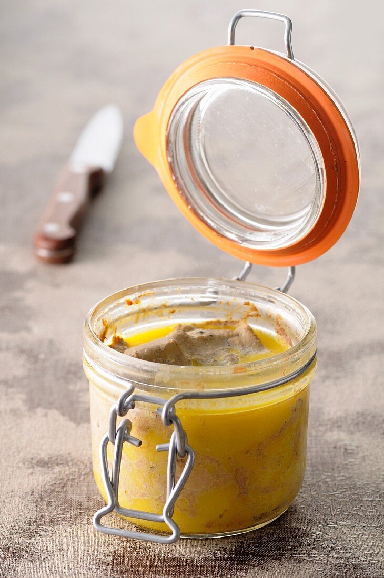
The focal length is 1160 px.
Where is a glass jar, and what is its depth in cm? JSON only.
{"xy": [213, 423], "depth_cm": 40.0}
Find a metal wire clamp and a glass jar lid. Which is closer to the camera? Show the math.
Metal wire clamp: at (114, 476), depth ≈ 39.6 cm
Glass jar lid: at (255, 152), depth ≈ 47.8 cm
Depths: 39.6 < 47.8
Closer: metal wire clamp
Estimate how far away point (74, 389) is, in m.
0.526
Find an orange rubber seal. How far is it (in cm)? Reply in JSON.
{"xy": [310, 113], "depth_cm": 42.8}
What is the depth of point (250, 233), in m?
0.489
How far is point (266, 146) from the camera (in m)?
0.472
